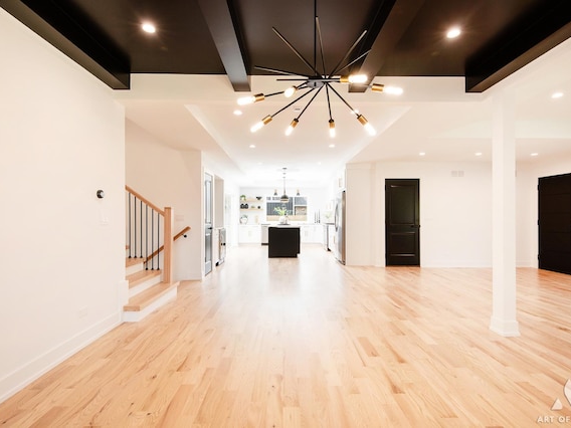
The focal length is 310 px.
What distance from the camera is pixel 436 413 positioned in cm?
197

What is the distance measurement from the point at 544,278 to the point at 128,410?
759 centimetres

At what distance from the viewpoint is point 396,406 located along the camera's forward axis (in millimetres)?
2048

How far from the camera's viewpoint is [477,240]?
7784mm

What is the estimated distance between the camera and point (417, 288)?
5.44 m

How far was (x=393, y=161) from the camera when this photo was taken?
307 inches

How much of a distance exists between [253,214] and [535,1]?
12968 mm

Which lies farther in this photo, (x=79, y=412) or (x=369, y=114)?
(x=369, y=114)

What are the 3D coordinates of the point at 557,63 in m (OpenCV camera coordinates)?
(2.50, -1.38, 2.85)

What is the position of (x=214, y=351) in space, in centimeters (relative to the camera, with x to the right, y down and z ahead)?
(-66, 127, 292)

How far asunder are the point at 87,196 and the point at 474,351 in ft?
13.2

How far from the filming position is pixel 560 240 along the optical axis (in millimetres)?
7063

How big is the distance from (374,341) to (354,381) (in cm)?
86

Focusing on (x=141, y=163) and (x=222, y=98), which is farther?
(x=141, y=163)

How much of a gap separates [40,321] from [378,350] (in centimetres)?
289

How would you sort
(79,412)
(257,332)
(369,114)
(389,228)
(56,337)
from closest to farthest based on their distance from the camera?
(79,412) < (56,337) < (257,332) < (369,114) < (389,228)

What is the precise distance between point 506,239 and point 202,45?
3.68m

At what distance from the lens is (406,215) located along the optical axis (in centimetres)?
793

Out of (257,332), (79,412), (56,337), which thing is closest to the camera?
(79,412)

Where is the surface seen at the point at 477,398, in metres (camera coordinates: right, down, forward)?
(1.31, 1.26, 2.13)

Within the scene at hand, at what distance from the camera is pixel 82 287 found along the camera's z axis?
3.10m

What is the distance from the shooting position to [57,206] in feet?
9.06
